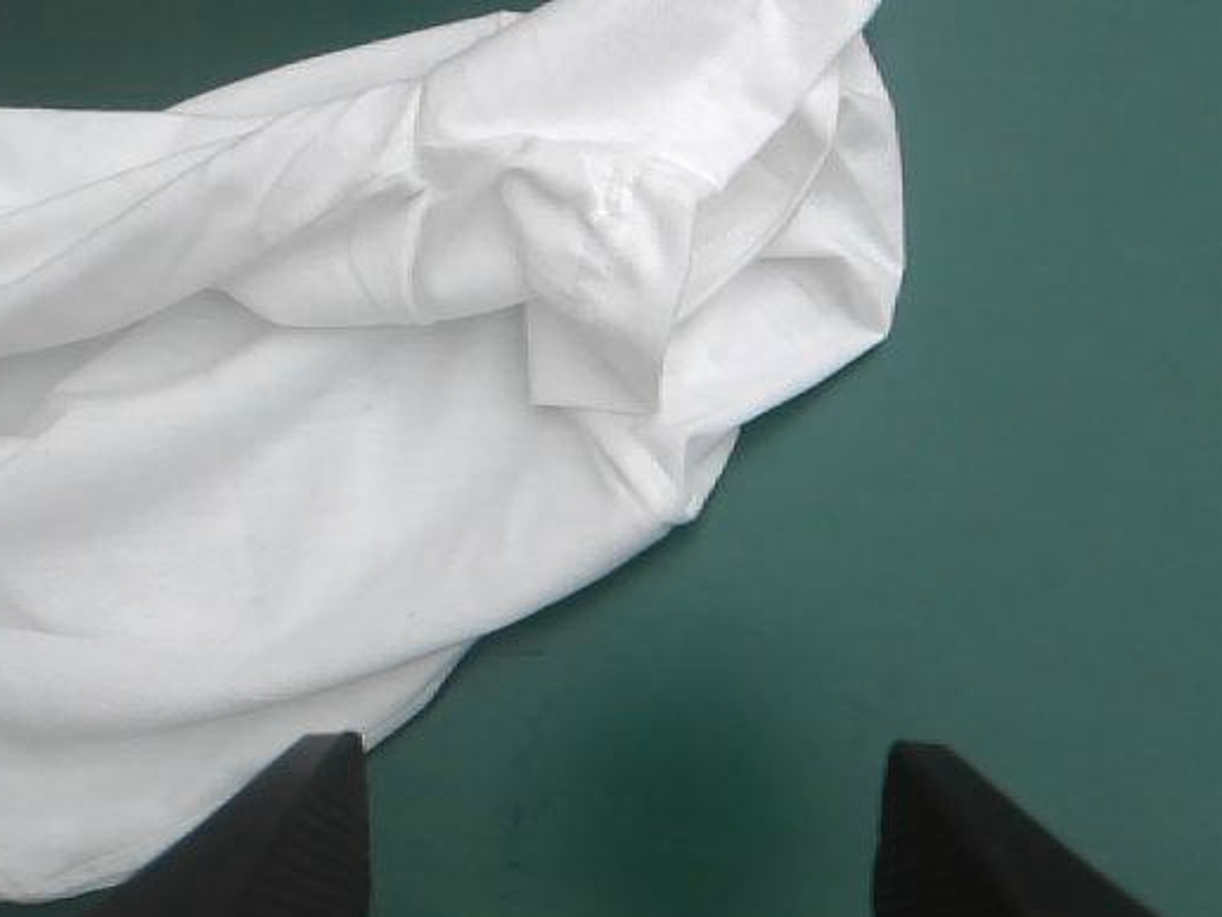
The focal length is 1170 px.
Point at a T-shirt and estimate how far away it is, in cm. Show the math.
Pixel: (259, 475)
Opposite edges: (316, 61), (407, 718)
Apparent size = sqrt((407 - 316)^2 + (718 - 61)^2) = 663 px
Physical size: about 16.4 cm
Distance = focal length * physical size / apparent size = 1170 * 16.4 / 663 = 28.9 cm
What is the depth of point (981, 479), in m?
0.291
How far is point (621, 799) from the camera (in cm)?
28.4
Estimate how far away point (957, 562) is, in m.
0.288
